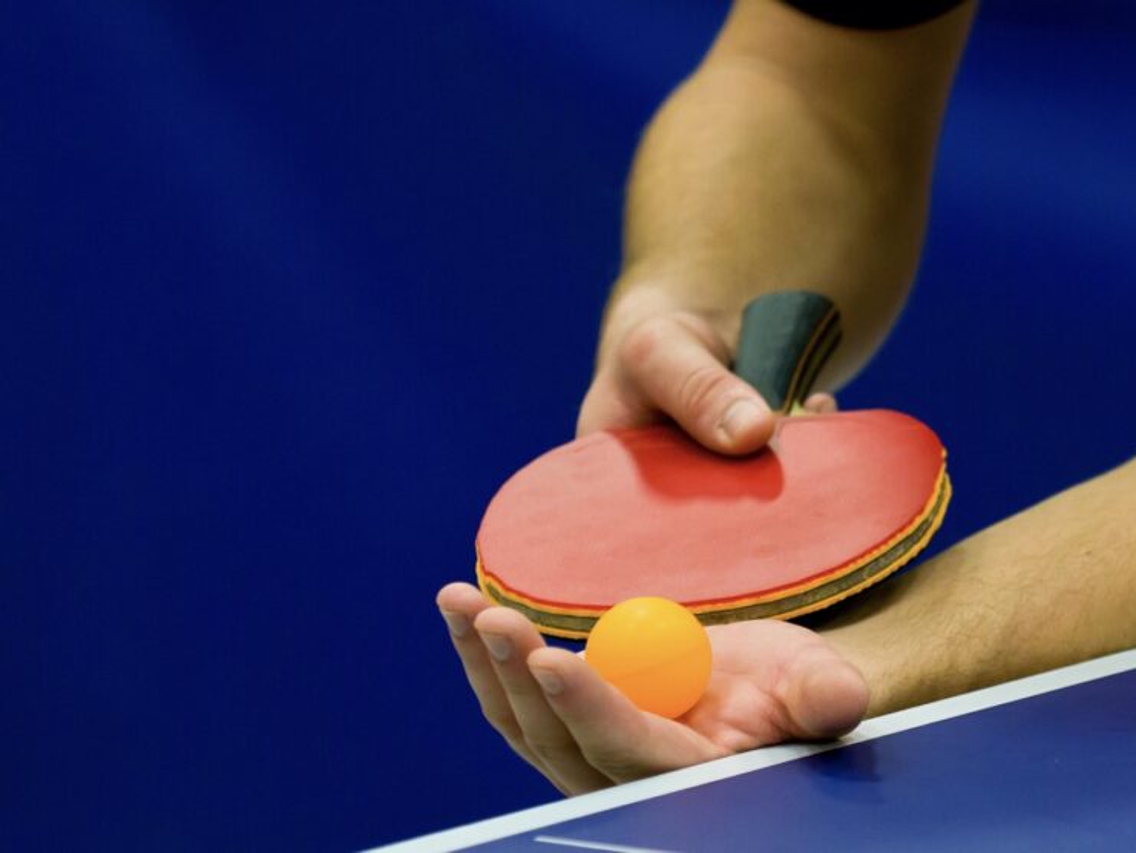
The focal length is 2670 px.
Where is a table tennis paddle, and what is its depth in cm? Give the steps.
Pixel: (721, 503)
Opposite edges: (476, 569), (937, 442)
Size in pixels = sqrt((937 - 476)^2 + (569 - 442)^2) = 478 px
Actual size: about 16.8 cm
Distance = focal length * actual size / size in pixels = 2670 * 16.8 / 478 = 93.8 cm
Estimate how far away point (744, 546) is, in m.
0.913
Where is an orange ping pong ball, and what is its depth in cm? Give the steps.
Pixel: (652, 654)
Opposite edges: (601, 615), (702, 692)
Size in pixels = sqrt((702 - 601)^2 + (692 - 615)^2) = 127 px
Actual size: about 3.8 cm
Distance = focal length * actual size / size in pixels = 2670 * 3.8 / 127 = 79.9 cm
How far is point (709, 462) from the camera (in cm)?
97.4
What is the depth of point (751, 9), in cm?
132.3
